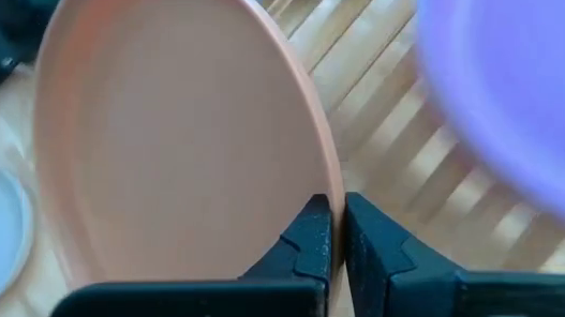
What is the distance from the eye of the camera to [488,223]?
172 mm

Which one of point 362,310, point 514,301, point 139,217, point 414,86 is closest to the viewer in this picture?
point 514,301

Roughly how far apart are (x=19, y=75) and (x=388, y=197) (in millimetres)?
541

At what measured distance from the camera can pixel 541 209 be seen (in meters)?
0.17

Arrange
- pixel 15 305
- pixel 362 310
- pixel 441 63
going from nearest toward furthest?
pixel 362 310 < pixel 441 63 < pixel 15 305

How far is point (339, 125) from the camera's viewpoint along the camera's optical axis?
0.661ft

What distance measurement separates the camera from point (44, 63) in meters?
0.18

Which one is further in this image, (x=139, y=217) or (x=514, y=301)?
(x=139, y=217)

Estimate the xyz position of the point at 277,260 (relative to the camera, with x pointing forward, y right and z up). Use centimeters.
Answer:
(6.5, -0.1, -1.9)

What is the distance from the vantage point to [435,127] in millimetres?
187

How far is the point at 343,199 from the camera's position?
97 millimetres

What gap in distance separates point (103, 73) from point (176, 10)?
2.35 inches

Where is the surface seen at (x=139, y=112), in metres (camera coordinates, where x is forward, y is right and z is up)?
(0.166, -0.066, 0.021)

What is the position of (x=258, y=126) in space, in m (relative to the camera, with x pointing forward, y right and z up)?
(0.126, -0.008, 0.011)

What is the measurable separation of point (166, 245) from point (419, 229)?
127 mm

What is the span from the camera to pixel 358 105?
0.657 feet

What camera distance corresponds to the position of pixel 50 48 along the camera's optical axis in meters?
0.17

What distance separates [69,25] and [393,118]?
17.0 centimetres

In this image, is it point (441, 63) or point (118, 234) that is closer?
point (441, 63)

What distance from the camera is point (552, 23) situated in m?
0.15

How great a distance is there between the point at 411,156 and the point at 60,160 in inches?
7.47

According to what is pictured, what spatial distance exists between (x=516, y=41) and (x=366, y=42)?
8.0 centimetres
